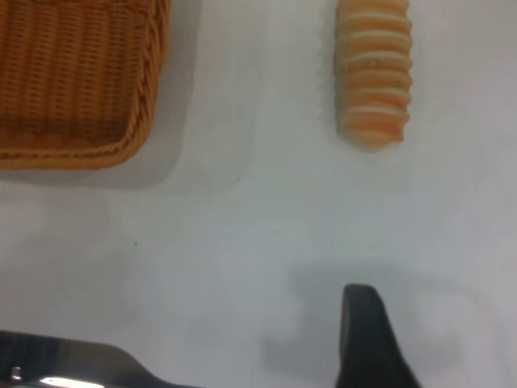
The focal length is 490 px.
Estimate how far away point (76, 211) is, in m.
0.43
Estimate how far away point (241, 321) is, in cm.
41.1
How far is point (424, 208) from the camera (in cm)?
42.3
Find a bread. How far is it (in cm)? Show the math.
Location: (373, 73)
Edges: (334, 75), (410, 75)
Span in the image = 410 - 334 = 76 px
Real span ≈ 6.2 cm
Depth = focal length · real span / span in the image = 490 · 6.2 / 76 = 40.0 cm
